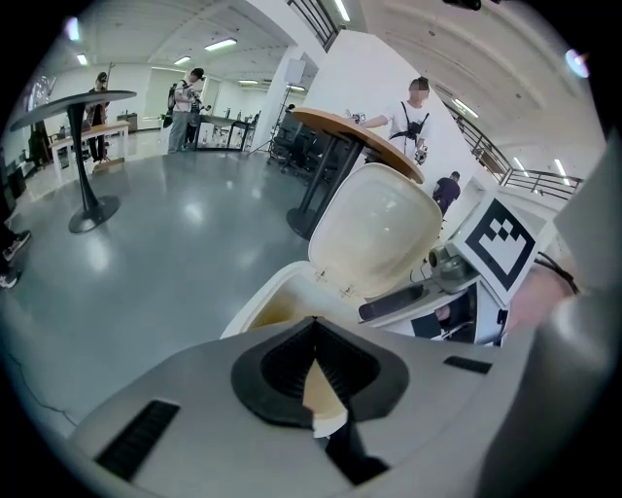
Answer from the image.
<question>Looking at this photo, what's the depth of the raised lid at pixel x=375, y=229?</question>
<answer>Its depth is about 0.246 metres.</answer>
<question>The raised lid at pixel x=375, y=229 is how far from the point at x=300, y=195?</question>
<answer>Straight line: 1.543 metres.</answer>
<question>depth of the point at x=321, y=263</question>
<answer>The camera is 0.298 metres from the point at x=321, y=263.</answer>
<question>Tell me how much more distant the point at x=251, y=146 is than the point at x=250, y=188.</question>
<answer>1.143 metres more distance.</answer>
<question>How much farther from the viewer is the point at x=300, y=195 than the point at x=366, y=211?</question>
<answer>Depth difference is 1.420 metres.</answer>
<question>camera to the point at x=301, y=143 distance pls</question>
<answer>The depth is 1.947 metres.</answer>
<question>What's the as-the-crow-flies distance from the point at x=414, y=203 to the point at x=321, y=263?</question>
<answer>approx 0.201 metres</answer>
<question>Estimate the true distance between the point at x=250, y=188 and the point at x=366, y=211.</question>
<answer>approx 1.419 metres</answer>
